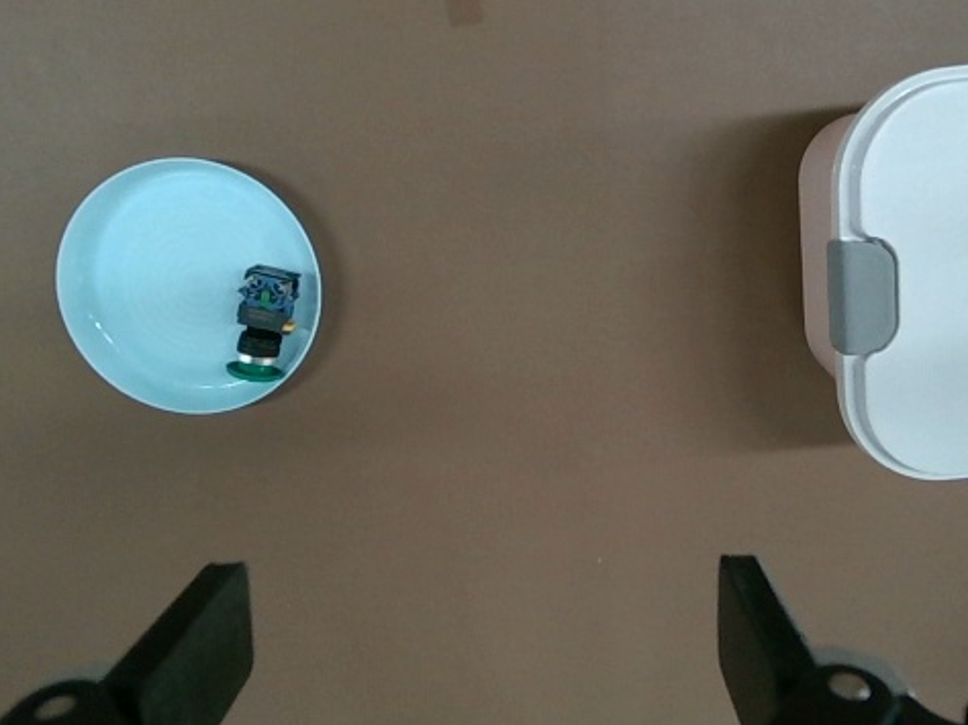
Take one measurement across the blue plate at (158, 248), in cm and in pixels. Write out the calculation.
Physical span ≈ 18.3 cm
Edge pixels: (189, 160), (189, 413)
Span in pixels = 413 - 160 = 253 px
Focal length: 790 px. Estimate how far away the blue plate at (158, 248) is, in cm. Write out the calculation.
Distance = focal length × physical span / span in pixels = 790 × 18.3 / 253 = 57.1 cm
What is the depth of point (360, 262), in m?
0.575
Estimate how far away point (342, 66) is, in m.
0.549
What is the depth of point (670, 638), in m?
0.639
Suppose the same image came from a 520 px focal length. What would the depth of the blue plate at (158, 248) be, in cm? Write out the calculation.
Distance = focal length × physical span / span in pixels = 520 × 18.3 / 253 = 37.6 cm
